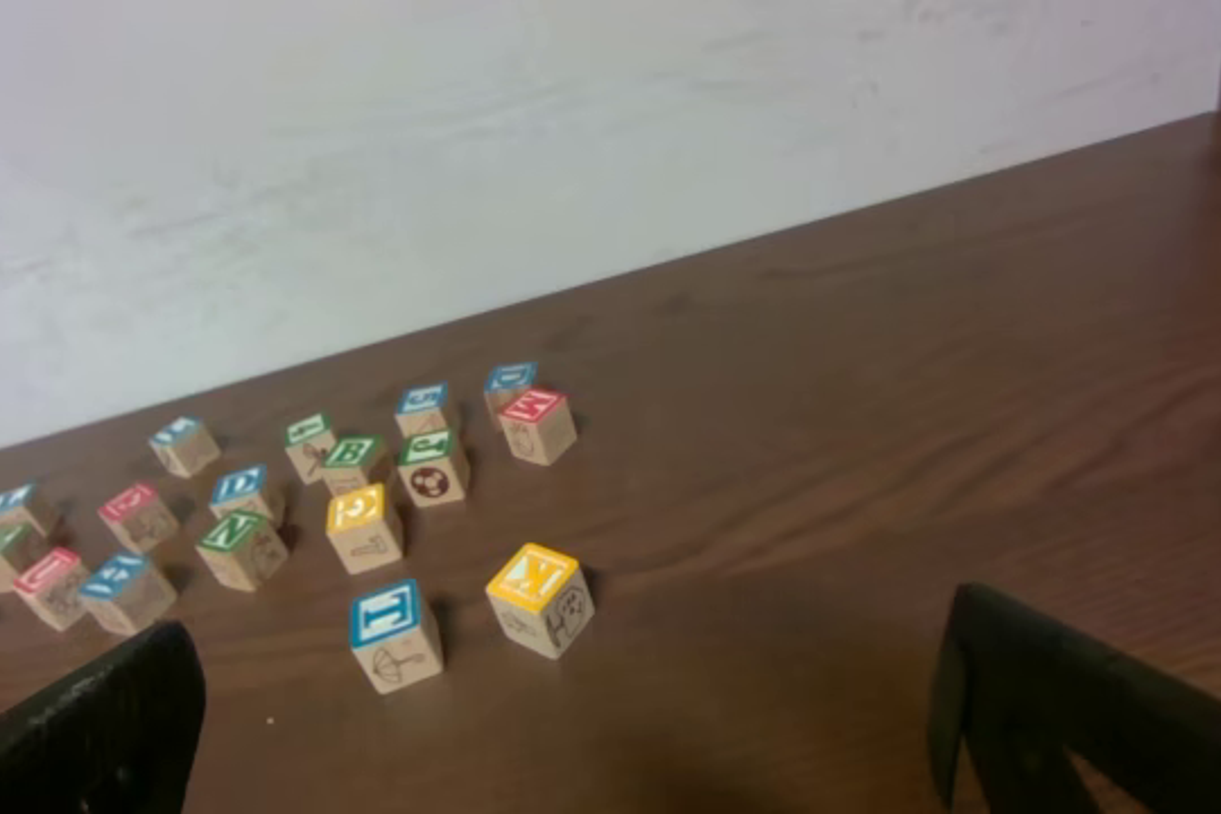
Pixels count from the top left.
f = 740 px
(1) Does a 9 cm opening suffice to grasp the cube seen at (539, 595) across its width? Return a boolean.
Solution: True
